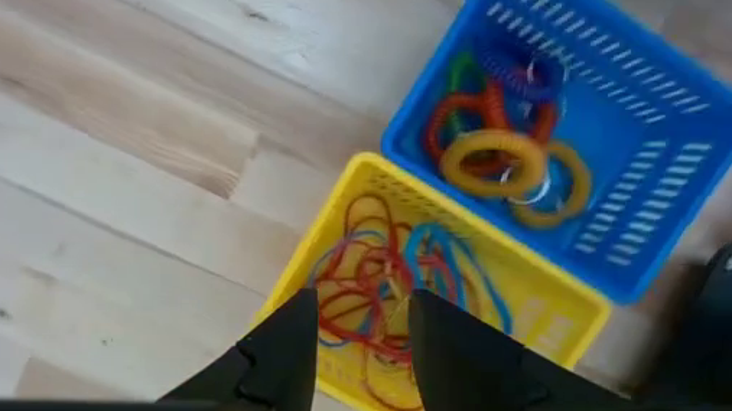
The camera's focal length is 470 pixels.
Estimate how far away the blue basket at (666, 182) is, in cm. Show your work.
True size ≈ 15.1 cm
Edges: (442, 43), (699, 207)
Size in pixels = √((699 - 442)² + (207 - 43)²) = 305 px
Depth = focal length × true size / size in pixels = 470 × 15.1 / 305 = 23.3 cm
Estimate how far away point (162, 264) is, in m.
0.28
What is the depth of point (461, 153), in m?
0.25
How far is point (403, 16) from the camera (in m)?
0.27
